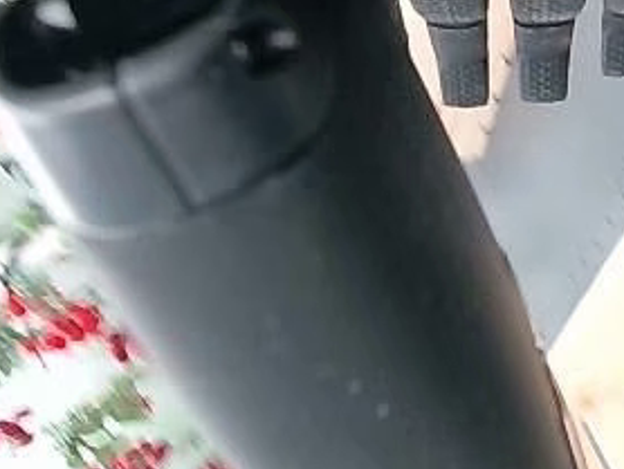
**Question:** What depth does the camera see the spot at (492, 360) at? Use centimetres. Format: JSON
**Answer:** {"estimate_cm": 7.9}

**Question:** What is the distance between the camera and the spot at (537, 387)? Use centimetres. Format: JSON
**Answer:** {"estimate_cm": 8.8}

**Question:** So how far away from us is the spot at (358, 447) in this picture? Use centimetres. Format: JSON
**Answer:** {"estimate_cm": 7.6}

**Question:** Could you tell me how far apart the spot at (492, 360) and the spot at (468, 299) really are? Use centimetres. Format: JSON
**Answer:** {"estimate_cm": 0.9}

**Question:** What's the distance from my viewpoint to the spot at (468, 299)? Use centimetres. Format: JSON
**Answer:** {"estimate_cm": 7.5}

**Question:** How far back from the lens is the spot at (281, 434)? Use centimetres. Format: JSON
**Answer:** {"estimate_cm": 7.5}

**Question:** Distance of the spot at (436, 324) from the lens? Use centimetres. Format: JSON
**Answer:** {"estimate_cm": 7.2}

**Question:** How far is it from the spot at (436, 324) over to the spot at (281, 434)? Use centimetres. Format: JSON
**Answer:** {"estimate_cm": 2.0}

